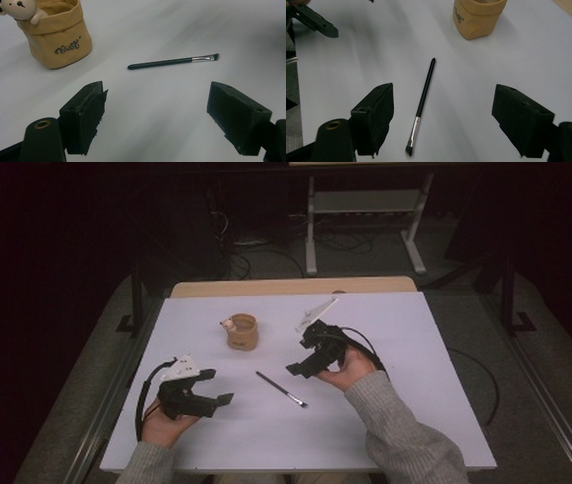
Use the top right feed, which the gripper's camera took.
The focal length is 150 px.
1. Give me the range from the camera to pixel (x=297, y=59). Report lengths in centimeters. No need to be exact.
around 27 cm
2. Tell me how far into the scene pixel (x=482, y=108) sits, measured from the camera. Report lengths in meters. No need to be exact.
around 0.21 m
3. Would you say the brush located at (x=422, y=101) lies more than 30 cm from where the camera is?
no
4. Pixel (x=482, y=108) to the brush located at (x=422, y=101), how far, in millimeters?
around 88 mm
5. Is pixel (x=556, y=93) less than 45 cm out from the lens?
yes
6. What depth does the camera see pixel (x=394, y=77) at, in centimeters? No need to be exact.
around 25 cm
